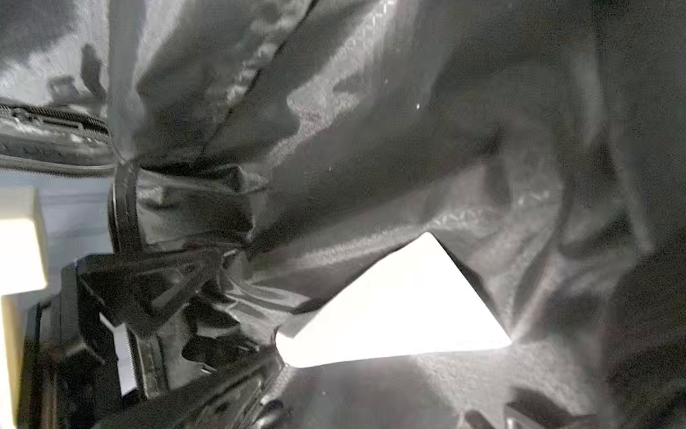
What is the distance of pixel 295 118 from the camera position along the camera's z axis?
0.214 meters

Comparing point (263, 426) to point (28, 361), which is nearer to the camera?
point (28, 361)

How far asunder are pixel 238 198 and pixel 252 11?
177 mm

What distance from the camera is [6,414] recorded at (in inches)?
5.46

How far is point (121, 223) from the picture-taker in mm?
281

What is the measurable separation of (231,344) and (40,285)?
0.615 feet

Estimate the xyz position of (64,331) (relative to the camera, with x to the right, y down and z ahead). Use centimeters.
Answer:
(-13.5, 5.3, 16.8)

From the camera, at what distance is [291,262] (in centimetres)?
22.8

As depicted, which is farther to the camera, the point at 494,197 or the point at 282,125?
the point at 282,125

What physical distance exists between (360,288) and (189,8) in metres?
0.126

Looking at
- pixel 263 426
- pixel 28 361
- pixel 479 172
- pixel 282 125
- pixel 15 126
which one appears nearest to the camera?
pixel 479 172

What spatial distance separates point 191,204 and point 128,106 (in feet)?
0.376

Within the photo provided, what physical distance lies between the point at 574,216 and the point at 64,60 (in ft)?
0.815

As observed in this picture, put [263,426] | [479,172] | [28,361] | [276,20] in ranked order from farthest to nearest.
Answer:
[263,426], [28,361], [276,20], [479,172]

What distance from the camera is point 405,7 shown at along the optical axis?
5.55 inches

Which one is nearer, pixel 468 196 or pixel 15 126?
pixel 468 196

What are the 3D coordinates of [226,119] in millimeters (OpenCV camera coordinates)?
(-68, -52, 208)

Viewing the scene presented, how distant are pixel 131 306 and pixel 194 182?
93 mm

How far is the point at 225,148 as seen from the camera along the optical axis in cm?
24.8

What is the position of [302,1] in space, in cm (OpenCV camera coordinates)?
(-1.5, -7.2, 13.2)

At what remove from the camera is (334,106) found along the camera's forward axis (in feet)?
0.621

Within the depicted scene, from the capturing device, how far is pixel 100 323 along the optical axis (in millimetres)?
198

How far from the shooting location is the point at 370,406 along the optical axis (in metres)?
0.194
